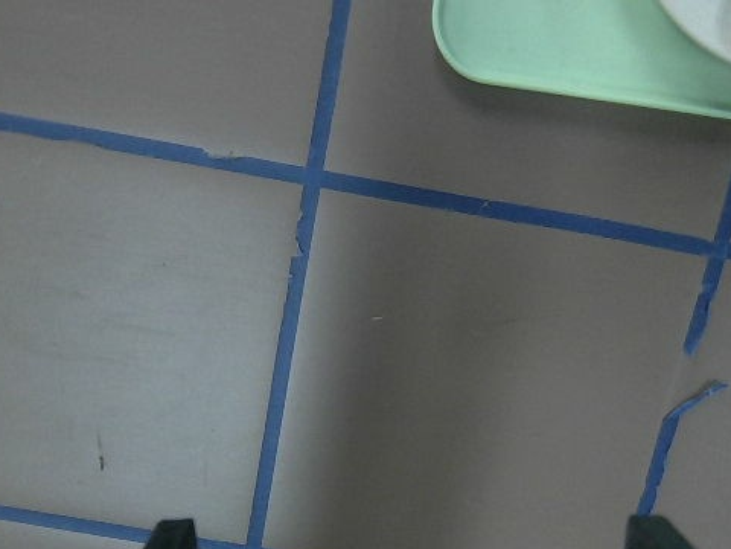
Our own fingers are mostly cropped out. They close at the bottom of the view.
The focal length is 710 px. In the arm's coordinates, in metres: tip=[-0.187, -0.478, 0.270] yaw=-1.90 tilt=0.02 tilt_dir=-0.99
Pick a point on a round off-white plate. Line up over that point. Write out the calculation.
Round off-white plate: pixel (716, 31)
Where the gripper would land: (381, 342)
Error right in the image ≈ 0.182 m
Error up in the image ≈ 0.169 m
Image right, in the arm's axes = (cos(yaw), sin(yaw)) = (cos(-1.90), sin(-1.90)) = (-0.323, -0.946)
Image up, in the arm's axes = (-sin(yaw), cos(yaw)) = (0.946, -0.323)
Move = error right × image right + error up × image up = 0.182 × (-0.323, -0.946) + 0.169 × (0.946, -0.323) = (0.101, -0.227) m
Goal = tip + move = (-0.187, -0.478) + (0.101, -0.227) = (-0.086, -0.705) m
Distance to move = √(0.101² + (-0.227)²) = 0.248 m
Already lined up (within 0.02 m)? 0.248 ≥ 0.02, so no
